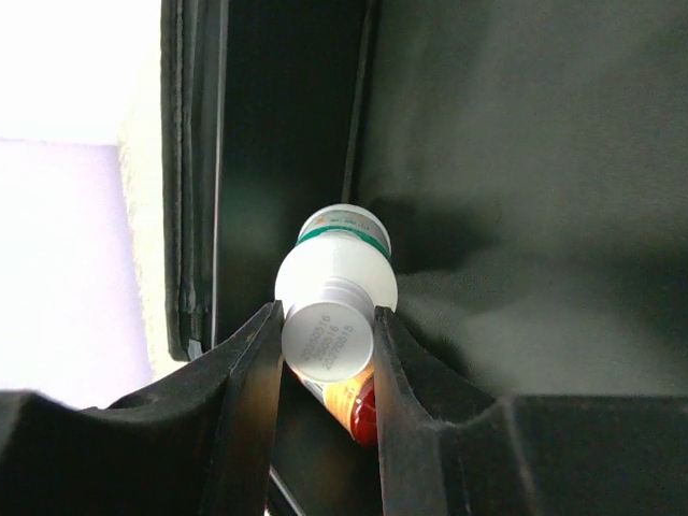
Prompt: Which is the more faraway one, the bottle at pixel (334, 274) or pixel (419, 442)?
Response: bottle at pixel (334, 274)

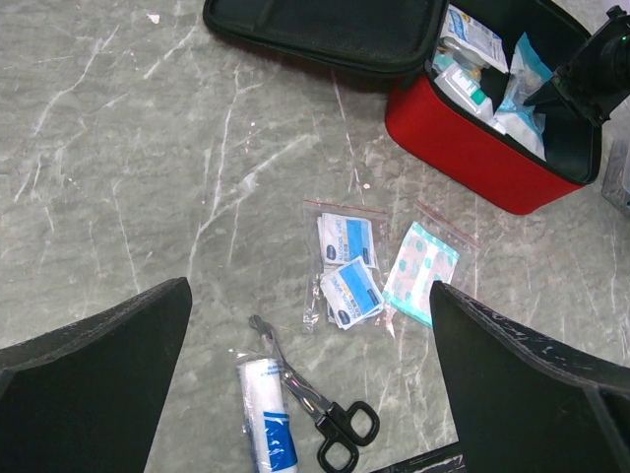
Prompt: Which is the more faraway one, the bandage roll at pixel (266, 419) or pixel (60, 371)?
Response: bandage roll at pixel (266, 419)

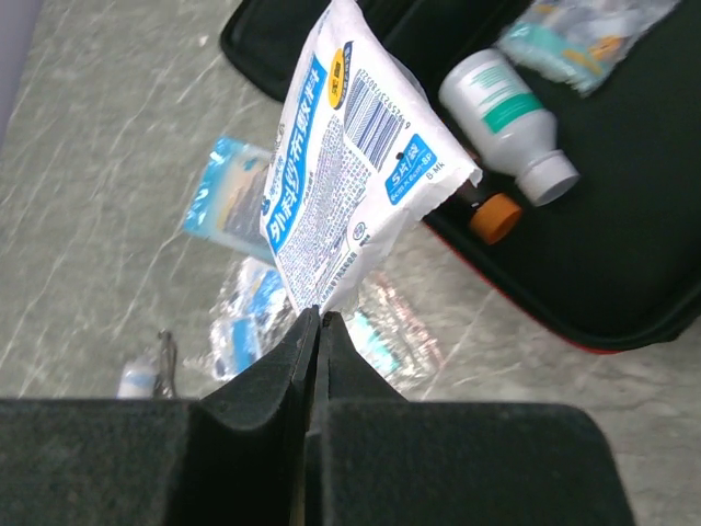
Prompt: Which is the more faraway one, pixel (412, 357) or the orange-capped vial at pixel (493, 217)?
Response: pixel (412, 357)

